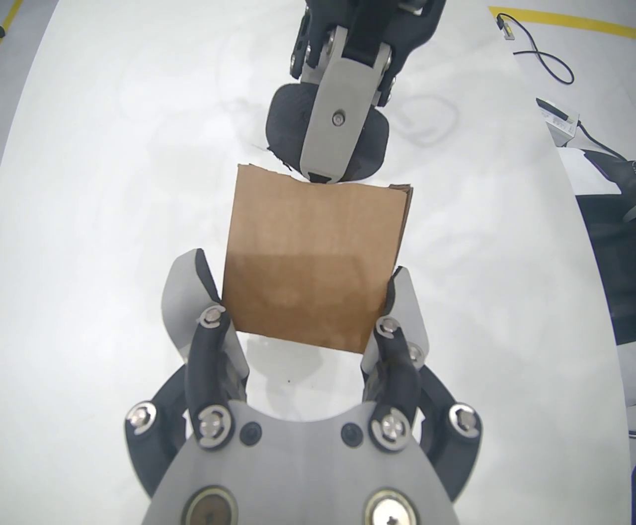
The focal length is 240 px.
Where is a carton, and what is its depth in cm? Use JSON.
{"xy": [319, 233], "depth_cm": 10.9}
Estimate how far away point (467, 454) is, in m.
0.061
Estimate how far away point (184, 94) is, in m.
0.238
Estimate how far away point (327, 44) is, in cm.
7.5
